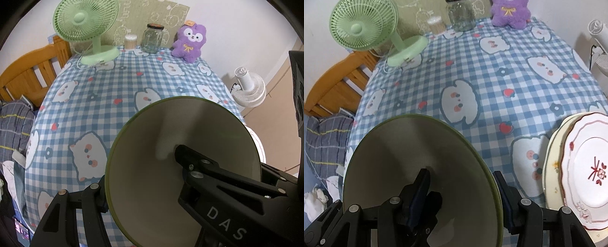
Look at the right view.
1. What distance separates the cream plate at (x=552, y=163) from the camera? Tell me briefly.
About 15.2 centimetres.
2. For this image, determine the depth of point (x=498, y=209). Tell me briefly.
Somewhere near 5.7 centimetres.
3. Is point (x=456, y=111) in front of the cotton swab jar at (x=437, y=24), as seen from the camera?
Yes.
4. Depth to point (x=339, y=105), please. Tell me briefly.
It's about 76.0 centimetres away.
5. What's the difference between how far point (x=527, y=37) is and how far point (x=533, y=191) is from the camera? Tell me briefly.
16.6 centimetres farther.
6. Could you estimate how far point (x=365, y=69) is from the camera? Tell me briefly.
About 60.3 centimetres from the camera.
